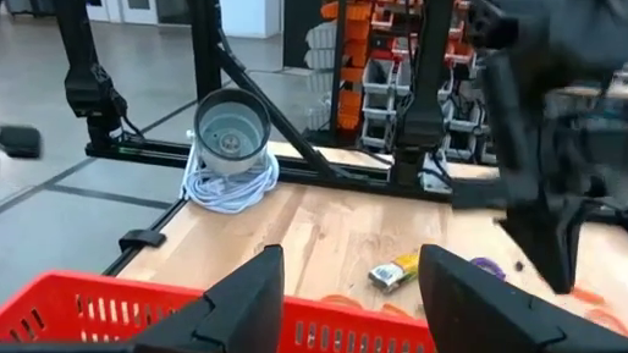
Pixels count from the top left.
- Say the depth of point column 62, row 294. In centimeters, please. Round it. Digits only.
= 22
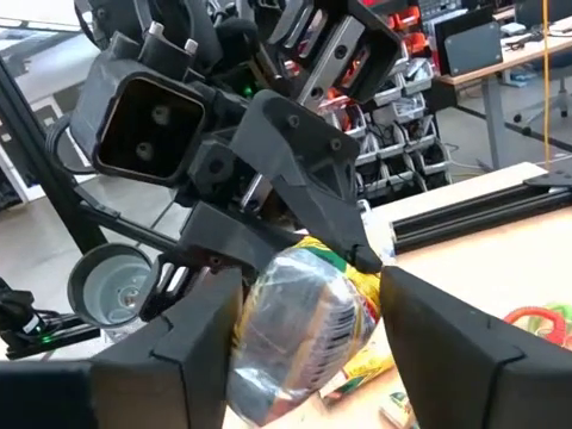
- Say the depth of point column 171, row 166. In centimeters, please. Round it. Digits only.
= 19
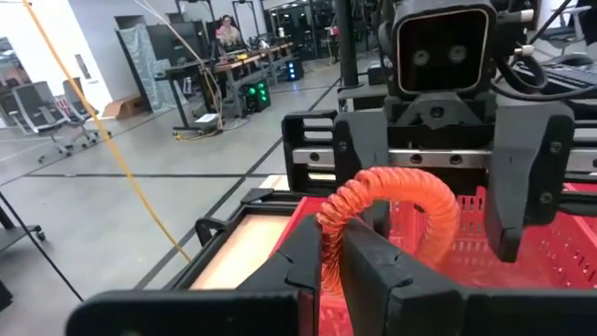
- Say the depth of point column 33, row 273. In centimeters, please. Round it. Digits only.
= 206
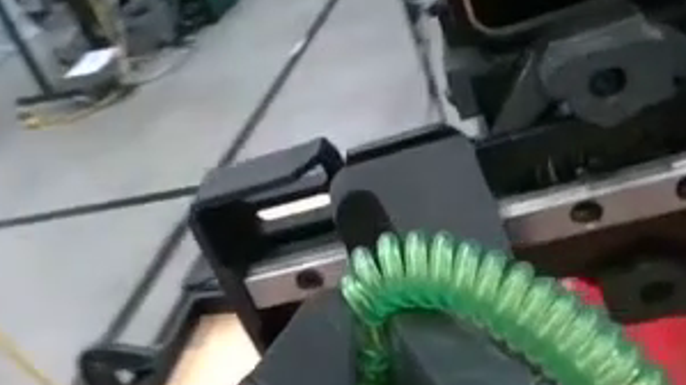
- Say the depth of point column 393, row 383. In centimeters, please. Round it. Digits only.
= 9
